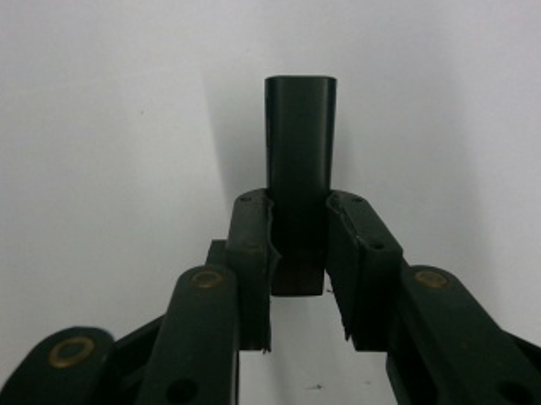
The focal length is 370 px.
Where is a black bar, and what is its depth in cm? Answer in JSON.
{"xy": [299, 94], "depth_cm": 8.4}
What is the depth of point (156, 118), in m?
0.13
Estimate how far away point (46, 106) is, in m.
0.13
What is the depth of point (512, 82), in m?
0.13
